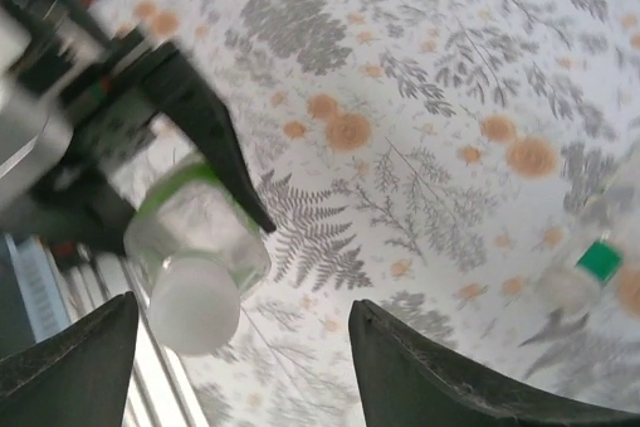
Q1. Would the lens need a longer focus distance for the white cap at (194, 304) than for the small green cap at (602, 260)?
A1. No

Q2. Suppose someone at the camera is told the small green cap at (602, 260) is rightward of the white cap at (194, 304). Were they told the truth?
A2. Yes

Q3. Seen by the camera, which item is not farther right, the white cap at (194, 304) or the small green cap at (602, 260)?
A3. The white cap

